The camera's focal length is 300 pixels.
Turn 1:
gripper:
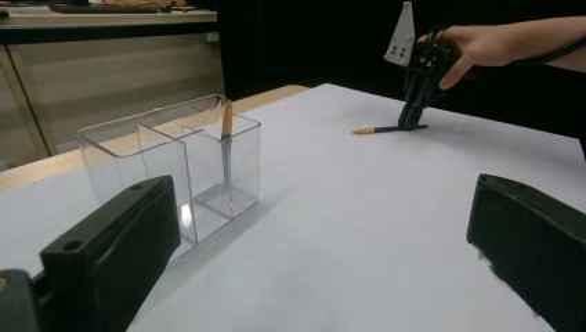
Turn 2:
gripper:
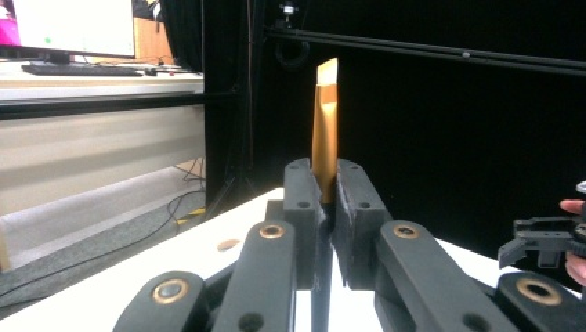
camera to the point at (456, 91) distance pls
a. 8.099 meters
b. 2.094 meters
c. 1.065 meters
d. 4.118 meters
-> c. 1.065 meters
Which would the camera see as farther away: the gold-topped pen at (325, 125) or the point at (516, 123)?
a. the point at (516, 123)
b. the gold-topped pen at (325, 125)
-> a. the point at (516, 123)
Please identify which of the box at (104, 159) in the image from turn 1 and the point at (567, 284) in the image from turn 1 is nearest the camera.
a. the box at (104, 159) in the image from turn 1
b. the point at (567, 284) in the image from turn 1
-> b. the point at (567, 284) in the image from turn 1
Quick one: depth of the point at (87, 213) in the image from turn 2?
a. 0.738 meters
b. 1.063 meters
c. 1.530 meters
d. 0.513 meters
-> c. 1.530 meters
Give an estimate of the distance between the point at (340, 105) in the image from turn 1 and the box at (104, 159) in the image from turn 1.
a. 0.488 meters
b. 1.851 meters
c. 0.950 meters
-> a. 0.488 meters
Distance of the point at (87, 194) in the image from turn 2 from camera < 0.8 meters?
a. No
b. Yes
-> a. No
